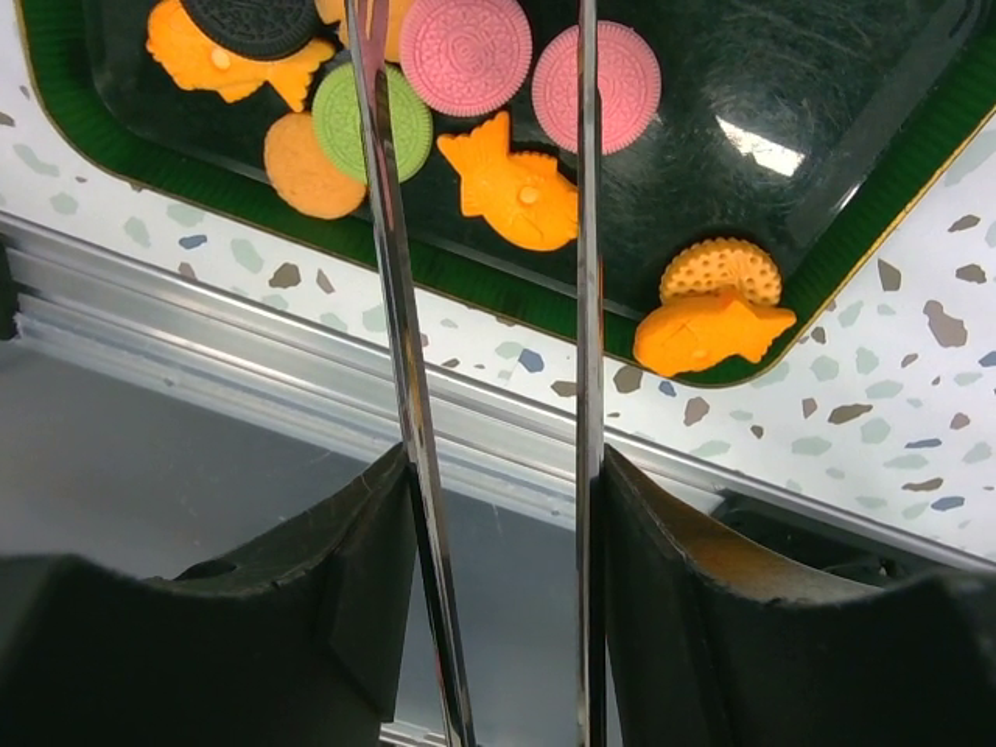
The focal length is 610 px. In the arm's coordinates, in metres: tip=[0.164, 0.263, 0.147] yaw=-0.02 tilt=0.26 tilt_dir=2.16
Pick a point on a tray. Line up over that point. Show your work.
Tray: pixel (789, 94)
Where the gripper would land: (552, 243)
Gap right in the image ≈ 0.080 m
Gap up in the image ≈ 0.055 m
Image right, in the arm's axes = (cos(yaw), sin(yaw)) = (cos(-0.02), sin(-0.02)) = (1.000, -0.020)
Image up, in the arm's axes = (-sin(yaw), cos(yaw)) = (0.020, 1.000)
Move = gap right * image right + gap up * image up = 0.080 * (1.000, -0.020) + 0.055 * (0.020, 1.000) = (0.081, 0.053) m
Goal = tip + move = (0.164, 0.263) + (0.081, 0.053) = (0.245, 0.316) m
Length of the move = sqrt(0.081^2 + 0.053^2) = 0.097 m
Lined up before the move (within 0.02 m)? 0.097 >= 0.02, so no
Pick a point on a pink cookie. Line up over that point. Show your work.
Pink cookie: pixel (464, 47)
Where the gripper would land: (552, 243)
Gap right in the image ≈ -0.032 m
Gap up in the image ≈ 0.069 m
Image right, in the arm's axes = (cos(yaw), sin(yaw)) = (cos(-0.02), sin(-0.02)) = (1.000, -0.020)
Image up, in the arm's axes = (-sin(yaw), cos(yaw)) = (0.020, 1.000)
Move = gap right * image right + gap up * image up = -0.032 * (1.000, -0.020) + 0.069 * (0.020, 1.000) = (-0.031, 0.070) m
Goal = tip + move = (0.164, 0.263) + (-0.031, 0.070) = (0.133, 0.333) m
Length of the move = sqrt((-0.031)^2 + 0.070^2) = 0.077 m
Lined up before the move (within 0.02 m)? 0.077 >= 0.02, so no
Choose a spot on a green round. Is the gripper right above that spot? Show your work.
Green round: pixel (336, 105)
Where the gripper would land: (552, 243)
Gap right in the image ≈ -0.081 m
Gap up in the image ≈ 0.049 m
Image right, in the arm's axes = (cos(yaw), sin(yaw)) = (cos(-0.02), sin(-0.02)) = (1.000, -0.020)
Image up, in the arm's axes = (-sin(yaw), cos(yaw)) = (0.020, 1.000)
Move = gap right * image right + gap up * image up = -0.081 * (1.000, -0.020) + 0.049 * (0.020, 1.000) = (-0.080, 0.051) m
Goal = tip + move = (0.164, 0.263) + (-0.080, 0.051) = (0.084, 0.314) m
Length of the move = sqrt((-0.080)^2 + 0.051^2) = 0.095 m
Lined up (within 0.02 m)? 0.095 >= 0.02, so no
